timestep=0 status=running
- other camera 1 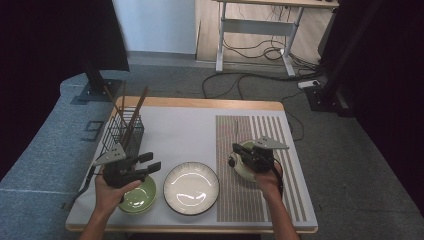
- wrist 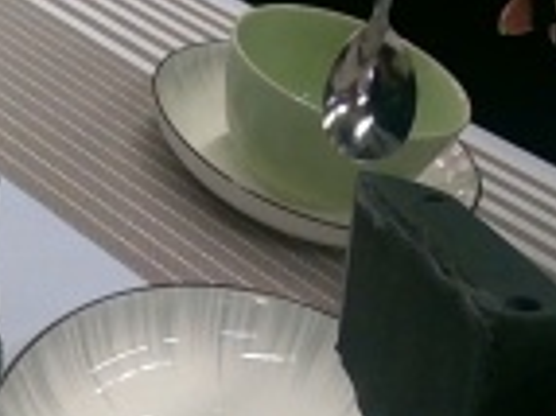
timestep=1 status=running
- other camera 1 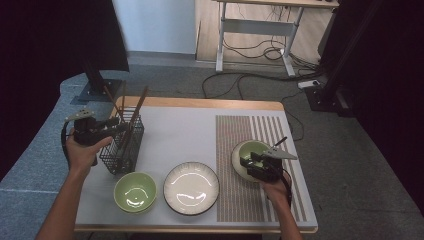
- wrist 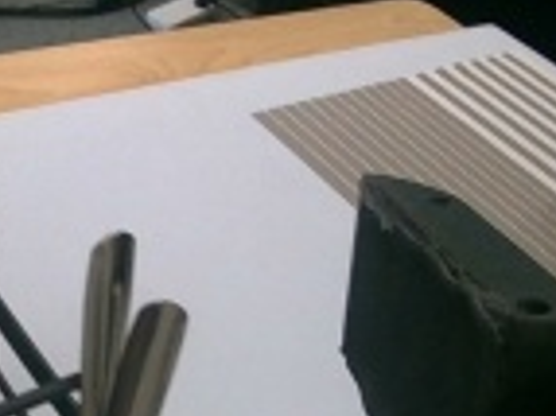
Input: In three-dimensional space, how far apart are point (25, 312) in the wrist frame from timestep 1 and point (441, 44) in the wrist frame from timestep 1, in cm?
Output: 44.6 centimeters
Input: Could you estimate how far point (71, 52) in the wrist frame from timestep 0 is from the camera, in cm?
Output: 50.4 centimeters
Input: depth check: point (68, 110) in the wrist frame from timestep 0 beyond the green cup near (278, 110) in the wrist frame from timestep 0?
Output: Yep
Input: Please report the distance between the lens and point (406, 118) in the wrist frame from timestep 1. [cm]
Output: 57.5 centimeters
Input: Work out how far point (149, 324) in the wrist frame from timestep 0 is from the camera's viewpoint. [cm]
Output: 29.8 centimeters
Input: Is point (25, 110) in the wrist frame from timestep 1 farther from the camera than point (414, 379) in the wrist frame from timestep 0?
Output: Yep
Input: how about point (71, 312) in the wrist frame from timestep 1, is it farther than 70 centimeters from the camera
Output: Nope
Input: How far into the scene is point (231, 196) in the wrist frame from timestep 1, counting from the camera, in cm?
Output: 44.7 centimeters
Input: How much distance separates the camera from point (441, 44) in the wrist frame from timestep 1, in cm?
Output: 68.4 centimeters
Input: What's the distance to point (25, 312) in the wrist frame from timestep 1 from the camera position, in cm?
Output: 33.7 centimeters
